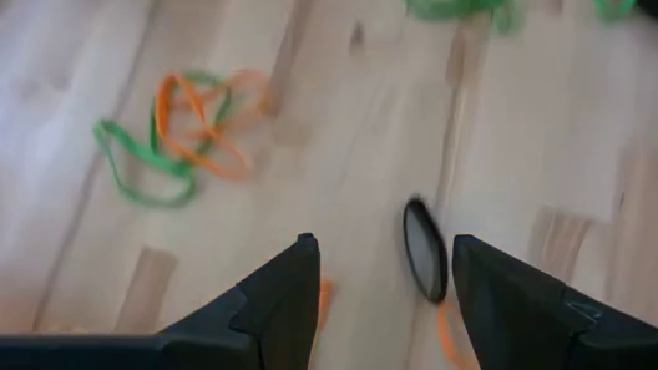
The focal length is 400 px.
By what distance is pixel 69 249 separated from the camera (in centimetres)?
24.9

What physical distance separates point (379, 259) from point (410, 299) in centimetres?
2.8

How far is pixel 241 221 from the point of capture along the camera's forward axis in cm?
24.3

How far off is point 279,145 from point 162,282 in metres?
0.105

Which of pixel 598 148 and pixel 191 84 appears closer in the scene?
pixel 598 148

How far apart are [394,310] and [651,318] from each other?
0.462 ft

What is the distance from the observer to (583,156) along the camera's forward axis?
9.15 inches

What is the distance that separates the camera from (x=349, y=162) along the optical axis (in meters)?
0.245

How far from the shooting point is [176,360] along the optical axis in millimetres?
37

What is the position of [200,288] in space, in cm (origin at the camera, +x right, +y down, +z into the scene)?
(-7.4, 5.9, 23.7)

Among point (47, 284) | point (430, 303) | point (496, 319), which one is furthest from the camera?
point (47, 284)

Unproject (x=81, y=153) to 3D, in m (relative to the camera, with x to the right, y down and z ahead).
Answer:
(-0.155, -0.020, 0.262)

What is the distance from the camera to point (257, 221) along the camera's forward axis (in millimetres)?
243

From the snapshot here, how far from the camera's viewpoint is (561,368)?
59mm

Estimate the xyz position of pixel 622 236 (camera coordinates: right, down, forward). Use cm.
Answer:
(16.9, 2.9, 22.1)

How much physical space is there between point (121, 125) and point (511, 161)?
24.4 centimetres

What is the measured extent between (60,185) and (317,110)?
0.166 meters

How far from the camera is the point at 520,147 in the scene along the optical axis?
23.7 cm

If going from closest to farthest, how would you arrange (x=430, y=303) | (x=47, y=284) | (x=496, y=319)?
(x=496, y=319)
(x=430, y=303)
(x=47, y=284)

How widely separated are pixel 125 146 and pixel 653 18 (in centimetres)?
34.8

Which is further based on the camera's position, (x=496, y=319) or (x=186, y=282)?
(x=186, y=282)

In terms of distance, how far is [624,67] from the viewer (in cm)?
24.2

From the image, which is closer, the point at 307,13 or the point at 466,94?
the point at 466,94
